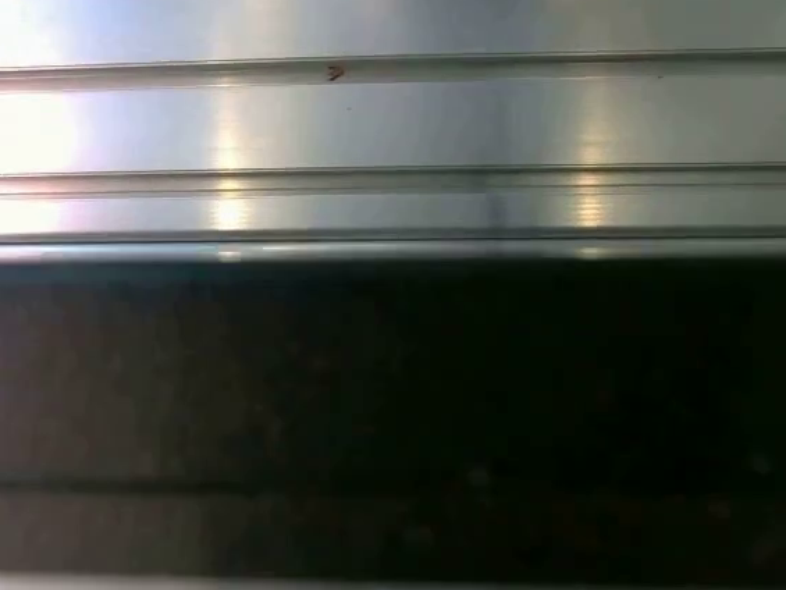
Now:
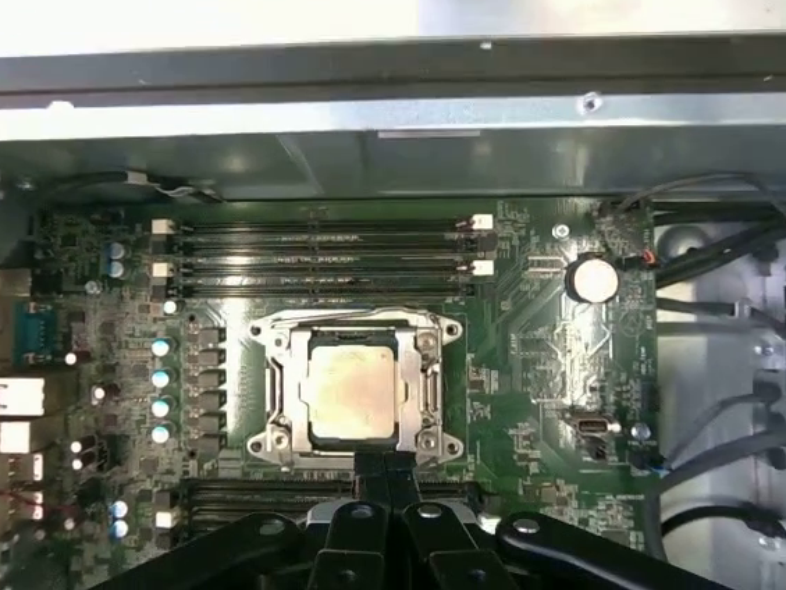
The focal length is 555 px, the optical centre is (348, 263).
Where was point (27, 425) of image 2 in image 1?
out of view
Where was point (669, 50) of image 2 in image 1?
moved
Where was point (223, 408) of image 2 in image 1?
out of view
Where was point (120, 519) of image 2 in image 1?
out of view
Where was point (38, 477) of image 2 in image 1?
out of view
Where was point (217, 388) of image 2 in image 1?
out of view
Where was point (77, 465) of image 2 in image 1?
out of view
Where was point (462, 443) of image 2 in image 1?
out of view
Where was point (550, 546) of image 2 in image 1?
on the gripper
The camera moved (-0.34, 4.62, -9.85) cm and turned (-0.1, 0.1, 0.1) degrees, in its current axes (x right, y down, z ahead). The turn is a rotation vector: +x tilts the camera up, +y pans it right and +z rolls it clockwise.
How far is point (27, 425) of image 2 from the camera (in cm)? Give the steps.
In image 1: out of view, so can't triangulate
Depth: about 24.3 cm
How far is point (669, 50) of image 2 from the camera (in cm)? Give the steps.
In image 1: it moved, so can't triangulate
Depth: about 11.5 cm
